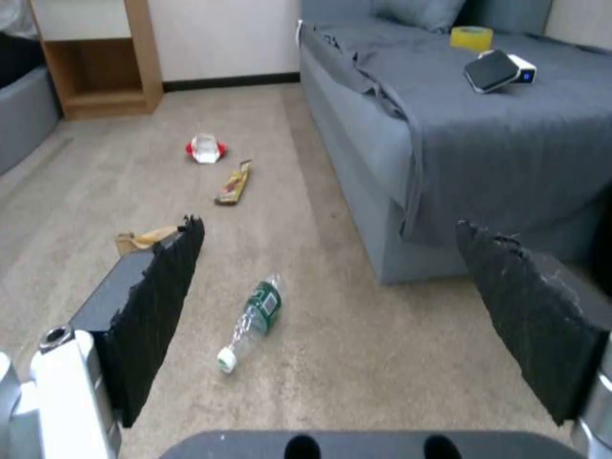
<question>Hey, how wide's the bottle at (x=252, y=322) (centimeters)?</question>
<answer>6 cm</answer>
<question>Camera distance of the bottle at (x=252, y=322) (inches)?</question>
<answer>24 in</answer>
